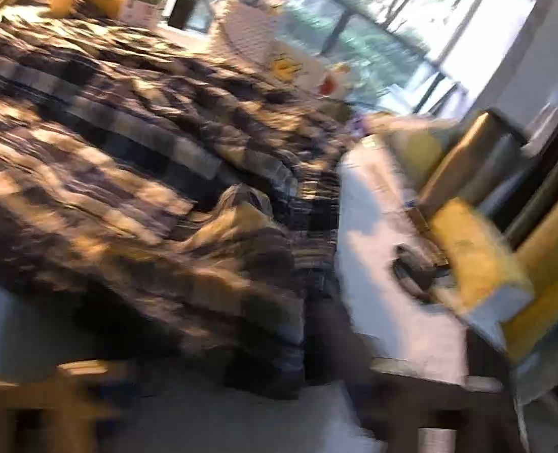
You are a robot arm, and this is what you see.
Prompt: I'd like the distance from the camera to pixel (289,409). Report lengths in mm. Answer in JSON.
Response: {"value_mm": 115}

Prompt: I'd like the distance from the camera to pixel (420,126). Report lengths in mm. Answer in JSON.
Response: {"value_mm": 331}

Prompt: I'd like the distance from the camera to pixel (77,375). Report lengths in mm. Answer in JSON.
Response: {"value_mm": 61}

